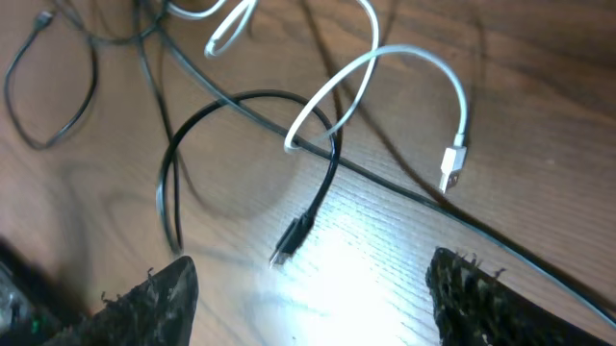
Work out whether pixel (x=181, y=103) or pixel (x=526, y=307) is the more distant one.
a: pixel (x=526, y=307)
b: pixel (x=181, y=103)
b
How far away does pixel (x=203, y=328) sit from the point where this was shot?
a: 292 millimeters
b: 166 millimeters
a
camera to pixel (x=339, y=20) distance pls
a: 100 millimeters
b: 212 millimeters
b
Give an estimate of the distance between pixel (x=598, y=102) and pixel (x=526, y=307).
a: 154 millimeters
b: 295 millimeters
a
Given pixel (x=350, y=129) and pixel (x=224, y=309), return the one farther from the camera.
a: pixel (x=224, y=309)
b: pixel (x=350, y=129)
a
